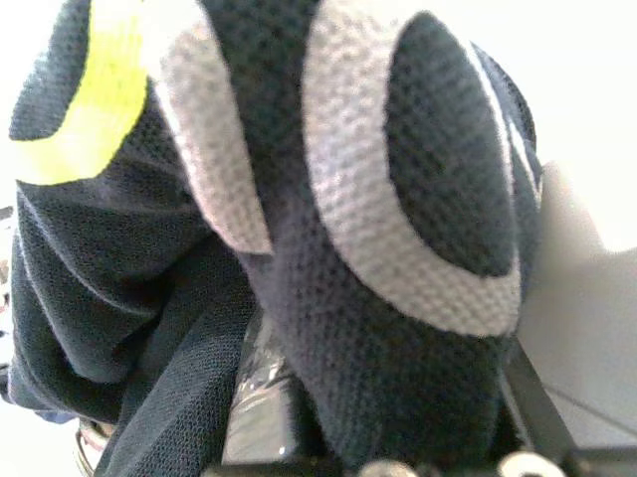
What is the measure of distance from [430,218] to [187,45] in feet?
0.130

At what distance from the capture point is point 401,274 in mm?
56

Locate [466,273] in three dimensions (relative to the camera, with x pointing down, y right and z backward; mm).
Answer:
(6, 22, -58)

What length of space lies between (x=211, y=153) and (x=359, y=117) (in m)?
0.020

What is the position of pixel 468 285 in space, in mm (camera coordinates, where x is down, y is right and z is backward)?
(8, 22, -58)

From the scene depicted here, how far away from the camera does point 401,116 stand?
0.175 ft

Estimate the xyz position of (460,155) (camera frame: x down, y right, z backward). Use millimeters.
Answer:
(-10, 19, -54)

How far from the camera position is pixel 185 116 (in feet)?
0.165

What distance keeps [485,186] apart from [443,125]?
1.1 centimetres

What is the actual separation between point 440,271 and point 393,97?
0.025 m

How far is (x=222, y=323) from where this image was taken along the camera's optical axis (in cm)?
8.2

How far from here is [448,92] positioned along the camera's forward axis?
1.97 inches

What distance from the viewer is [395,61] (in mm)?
48

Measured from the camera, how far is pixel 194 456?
67 millimetres

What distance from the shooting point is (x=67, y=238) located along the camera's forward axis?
0.218 ft

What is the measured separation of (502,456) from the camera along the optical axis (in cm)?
6.7

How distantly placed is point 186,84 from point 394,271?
3.8cm
